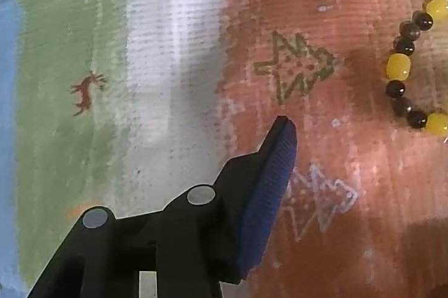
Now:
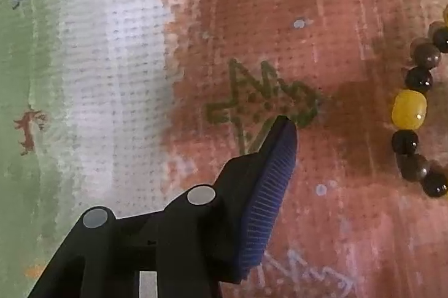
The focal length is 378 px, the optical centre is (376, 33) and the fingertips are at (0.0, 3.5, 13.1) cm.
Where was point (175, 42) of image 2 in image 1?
[227, 21]
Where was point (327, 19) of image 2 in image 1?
[342, 6]
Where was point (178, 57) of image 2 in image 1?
[230, 31]
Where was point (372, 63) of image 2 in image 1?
[373, 36]
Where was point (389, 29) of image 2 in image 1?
[385, 14]
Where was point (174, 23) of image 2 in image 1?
[227, 8]
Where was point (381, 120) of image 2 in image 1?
[379, 75]
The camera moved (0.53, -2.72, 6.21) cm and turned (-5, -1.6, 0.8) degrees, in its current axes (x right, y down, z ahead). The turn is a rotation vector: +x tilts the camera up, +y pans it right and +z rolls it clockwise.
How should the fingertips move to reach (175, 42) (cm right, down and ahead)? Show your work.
In image 1: (227, 21)
Lens distortion: too large to triangulate
Estimated depth ~ 13.8 cm
Right of the camera ~ -8.2 cm
Down from the camera ~ 0.4 cm
From the fingertips = (right, down, depth) - fingertips = (-8.2, 0.4, 13.8) - (0.0, 3.5, 13.1) = (-8.2, -3.1, 0.7) cm
Between the fingers? no
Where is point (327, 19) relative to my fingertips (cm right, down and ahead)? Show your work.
In image 1: (342, 6)
Lens distortion: small
With the camera's turn undone = (342, 6) rotated by (5, 1.6, -0.8) degrees = (352, -27)
Disparity in y = -27 - 19 = -46 px
Pixels from centre = -27 - 33 = -60 px
Depth = (focal length * move down - pixels from centre * move ahead) / disparity = (378 * (-2.72) - (-60) * 6.21) / (-46) = (-1028.16 - (-372.6)) / (-46) = -655.56 / (-46) = 14.3 cm
Right of the camera = (x - centre x) * depth / focal length = (327 - 376) * 14.3 / 378 = -1.9 cm
Down from the camera = (y - centre y) * depth / focal length = (19 - 33) * 14.3 / 378 = -0.5 cm
From the fingertips = (right, down, depth) - fingertips = (-1.9, -0.5, 14.3) - (0.0, 3.5, 13.1) = (-1.9, -4.0, 1.2) cm
Between the fingers? no
